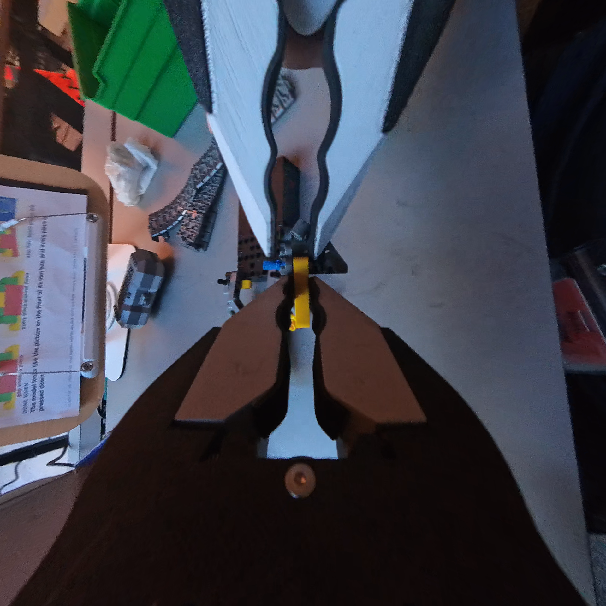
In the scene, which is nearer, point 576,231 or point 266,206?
point 266,206

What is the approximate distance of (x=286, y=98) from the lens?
24.8cm

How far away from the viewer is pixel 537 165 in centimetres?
17.3

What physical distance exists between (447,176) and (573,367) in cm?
14.3

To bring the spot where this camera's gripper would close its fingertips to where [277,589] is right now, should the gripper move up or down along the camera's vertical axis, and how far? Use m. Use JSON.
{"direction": "down", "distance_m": 0.058}

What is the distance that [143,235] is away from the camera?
0.41m

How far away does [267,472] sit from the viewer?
0.167 ft

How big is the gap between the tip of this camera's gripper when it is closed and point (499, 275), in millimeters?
120

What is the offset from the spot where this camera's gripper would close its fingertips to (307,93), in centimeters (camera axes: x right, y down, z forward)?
(0.5, -18.6, 9.1)

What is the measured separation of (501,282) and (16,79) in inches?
89.99

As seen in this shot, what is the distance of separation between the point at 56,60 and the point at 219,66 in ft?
8.54

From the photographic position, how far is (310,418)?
8.70 inches

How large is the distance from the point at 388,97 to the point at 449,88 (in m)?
0.13

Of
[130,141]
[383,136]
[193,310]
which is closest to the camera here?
[383,136]

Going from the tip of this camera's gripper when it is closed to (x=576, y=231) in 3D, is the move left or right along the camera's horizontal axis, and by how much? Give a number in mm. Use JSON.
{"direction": "right", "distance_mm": 156}

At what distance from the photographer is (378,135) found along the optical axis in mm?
99

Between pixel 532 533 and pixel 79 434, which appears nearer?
pixel 532 533

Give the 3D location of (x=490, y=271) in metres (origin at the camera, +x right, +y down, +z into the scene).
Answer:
(0.116, -0.019, 0.157)

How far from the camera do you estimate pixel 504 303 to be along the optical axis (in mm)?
153

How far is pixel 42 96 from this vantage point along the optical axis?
4.587 ft

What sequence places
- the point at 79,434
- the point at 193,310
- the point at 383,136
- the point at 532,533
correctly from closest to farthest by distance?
1. the point at 532,533
2. the point at 383,136
3. the point at 193,310
4. the point at 79,434

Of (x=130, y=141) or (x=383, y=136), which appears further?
(x=130, y=141)

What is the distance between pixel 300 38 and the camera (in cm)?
11.6

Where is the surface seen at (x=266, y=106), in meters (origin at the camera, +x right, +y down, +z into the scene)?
(-0.014, -0.075, 0.097)

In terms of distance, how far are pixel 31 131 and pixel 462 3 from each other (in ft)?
6.94

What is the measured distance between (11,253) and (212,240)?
0.773 ft

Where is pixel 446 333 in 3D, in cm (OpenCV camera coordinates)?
(9.5, 2.0, 16.8)
